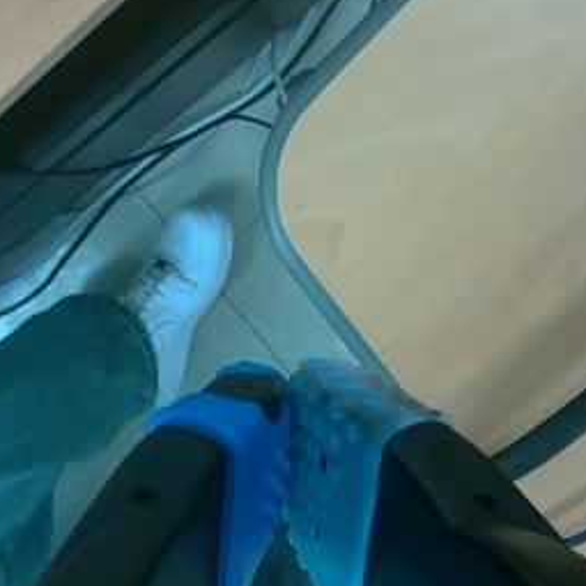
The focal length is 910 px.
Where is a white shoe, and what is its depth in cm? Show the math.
Position in the image: (180, 281)
Endpoints: (131, 285), (201, 314)
Apparent size = sqrt((201 - 131)^2 + (314 - 285)^2) = 76 px
True size ≈ 9.3 cm
Depth = focal length * true size / apparent size = 910 * 9.3 / 76 = 111.4 cm
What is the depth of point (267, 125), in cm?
110.5
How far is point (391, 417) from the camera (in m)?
0.11
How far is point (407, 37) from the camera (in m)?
0.37
